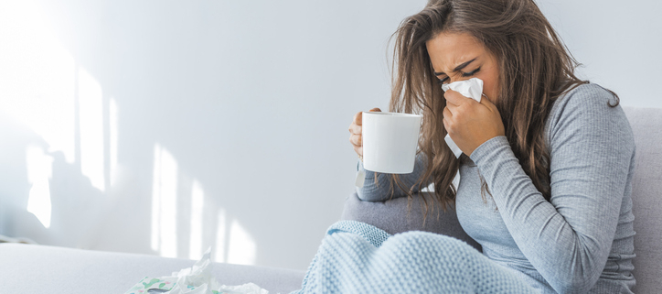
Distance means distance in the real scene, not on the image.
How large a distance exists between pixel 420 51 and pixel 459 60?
0.52ft

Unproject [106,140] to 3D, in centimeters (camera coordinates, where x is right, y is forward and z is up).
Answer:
(-90, 182, 3)

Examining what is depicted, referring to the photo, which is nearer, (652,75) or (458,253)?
(458,253)

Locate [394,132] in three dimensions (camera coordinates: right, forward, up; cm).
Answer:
(10, 75, 2)

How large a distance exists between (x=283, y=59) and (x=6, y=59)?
1.19m

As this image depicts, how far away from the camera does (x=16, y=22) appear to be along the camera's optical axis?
5.98ft

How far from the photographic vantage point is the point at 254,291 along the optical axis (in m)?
0.87

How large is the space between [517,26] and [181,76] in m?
1.27

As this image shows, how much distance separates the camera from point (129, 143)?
1799 millimetres

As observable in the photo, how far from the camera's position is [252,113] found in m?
1.67

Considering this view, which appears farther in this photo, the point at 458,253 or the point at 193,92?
the point at 193,92

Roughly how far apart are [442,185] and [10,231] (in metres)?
1.94

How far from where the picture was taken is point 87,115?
1823 millimetres

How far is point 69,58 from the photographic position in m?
1.80

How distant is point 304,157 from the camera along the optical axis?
5.42 ft

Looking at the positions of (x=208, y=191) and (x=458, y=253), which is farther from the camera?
(x=208, y=191)

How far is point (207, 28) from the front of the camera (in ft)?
5.44

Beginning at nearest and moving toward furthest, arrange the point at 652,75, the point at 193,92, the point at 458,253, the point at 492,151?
the point at 458,253
the point at 492,151
the point at 652,75
the point at 193,92

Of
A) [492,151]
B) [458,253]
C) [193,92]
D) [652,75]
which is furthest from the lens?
[193,92]

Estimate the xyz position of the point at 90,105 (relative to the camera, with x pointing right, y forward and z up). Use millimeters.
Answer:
(-964, 1812, 165)

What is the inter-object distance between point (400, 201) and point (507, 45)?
1.38 feet

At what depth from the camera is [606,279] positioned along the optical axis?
2.45 feet

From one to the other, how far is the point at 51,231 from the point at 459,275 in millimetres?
1990
